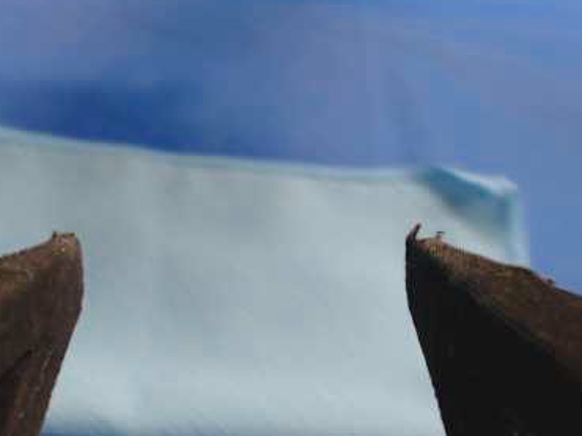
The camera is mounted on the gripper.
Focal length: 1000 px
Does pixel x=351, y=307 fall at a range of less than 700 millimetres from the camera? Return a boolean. true
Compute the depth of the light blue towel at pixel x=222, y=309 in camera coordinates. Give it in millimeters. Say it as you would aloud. three hundred sixty-five millimetres
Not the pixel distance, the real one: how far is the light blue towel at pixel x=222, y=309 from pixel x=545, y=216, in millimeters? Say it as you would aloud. one hundred sixty-two millimetres
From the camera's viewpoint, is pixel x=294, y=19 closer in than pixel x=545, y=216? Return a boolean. false
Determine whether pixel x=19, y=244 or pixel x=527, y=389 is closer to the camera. pixel x=527, y=389
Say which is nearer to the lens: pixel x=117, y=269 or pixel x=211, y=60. pixel x=117, y=269
